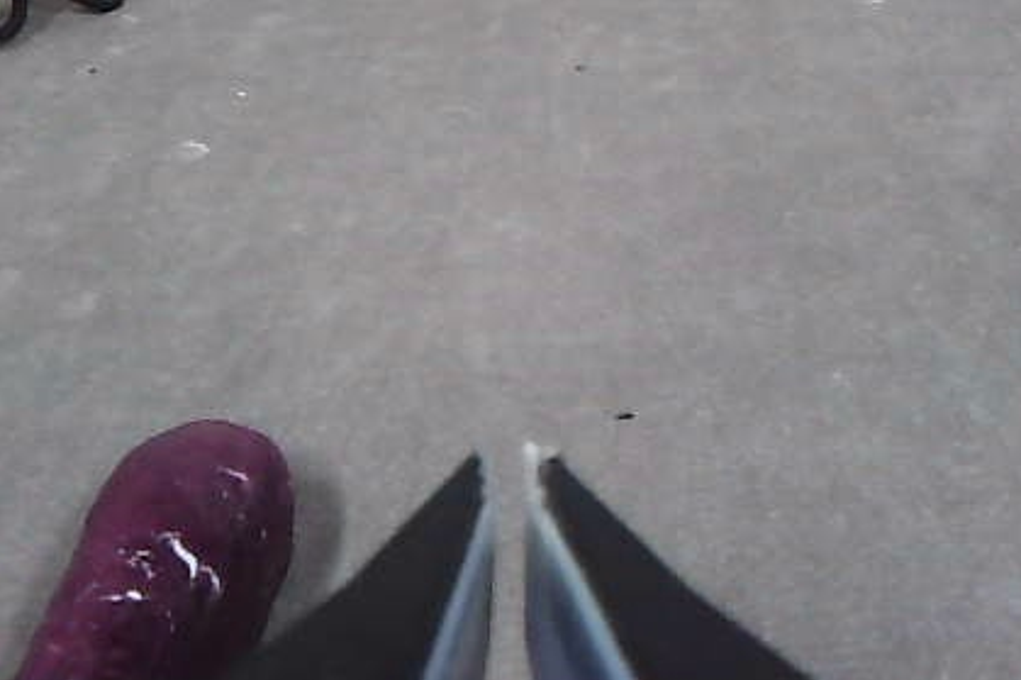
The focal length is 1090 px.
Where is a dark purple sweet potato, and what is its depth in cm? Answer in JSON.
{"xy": [169, 586], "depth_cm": 21.6}
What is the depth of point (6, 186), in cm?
42.5
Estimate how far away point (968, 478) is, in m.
0.298
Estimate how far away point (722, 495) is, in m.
0.293
